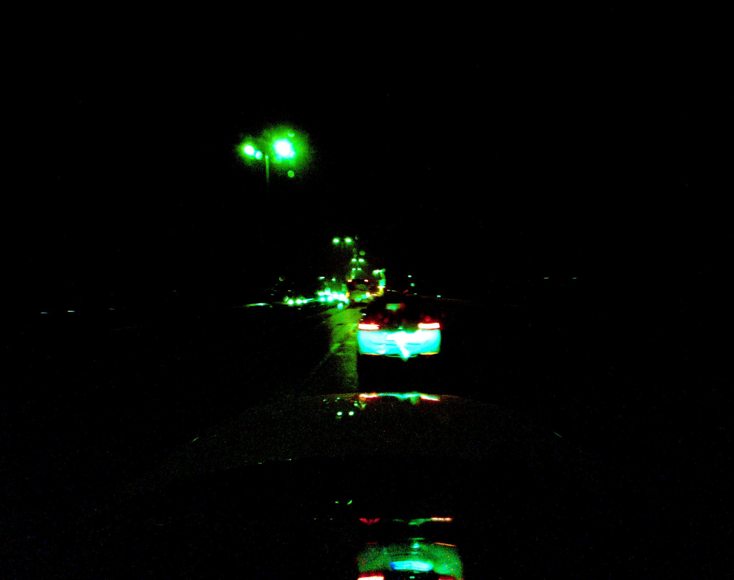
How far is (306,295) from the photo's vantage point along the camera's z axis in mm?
69208

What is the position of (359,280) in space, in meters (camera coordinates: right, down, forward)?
(-1.44, -0.94, 31.62)

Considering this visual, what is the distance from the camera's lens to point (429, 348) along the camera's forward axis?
5.11m

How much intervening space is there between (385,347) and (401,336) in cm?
37

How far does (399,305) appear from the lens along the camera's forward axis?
5280mm

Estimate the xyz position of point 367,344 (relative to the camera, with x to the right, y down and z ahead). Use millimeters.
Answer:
(-87, 1045, 5155)

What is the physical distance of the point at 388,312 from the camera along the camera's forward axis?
5186 mm

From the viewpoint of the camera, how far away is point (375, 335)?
17.0 ft

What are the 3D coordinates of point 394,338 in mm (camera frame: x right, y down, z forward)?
(407, 925, 5100)

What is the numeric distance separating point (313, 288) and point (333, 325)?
58.3 m

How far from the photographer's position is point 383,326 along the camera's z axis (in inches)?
204

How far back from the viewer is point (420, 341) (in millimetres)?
5161

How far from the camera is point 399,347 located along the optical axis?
5.07m

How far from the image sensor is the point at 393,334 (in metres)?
5.13

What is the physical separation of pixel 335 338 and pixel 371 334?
4230 millimetres

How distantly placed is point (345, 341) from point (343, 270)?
37506mm

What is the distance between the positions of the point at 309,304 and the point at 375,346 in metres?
18.7
